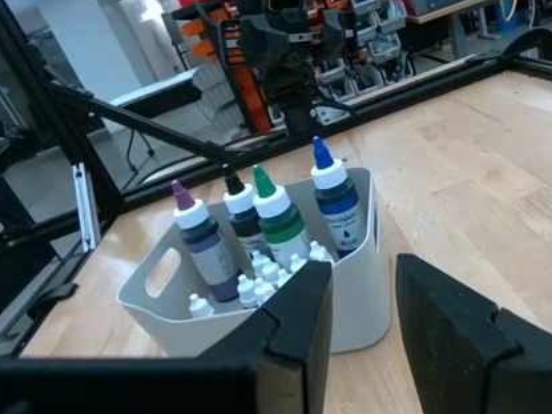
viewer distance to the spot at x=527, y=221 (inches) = 13.2
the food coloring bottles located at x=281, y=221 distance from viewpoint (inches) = 13.0
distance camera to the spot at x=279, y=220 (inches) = 13.0
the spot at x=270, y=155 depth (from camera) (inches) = 29.0
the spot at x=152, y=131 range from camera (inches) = 29.2
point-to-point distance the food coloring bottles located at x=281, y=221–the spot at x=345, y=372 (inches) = 4.6
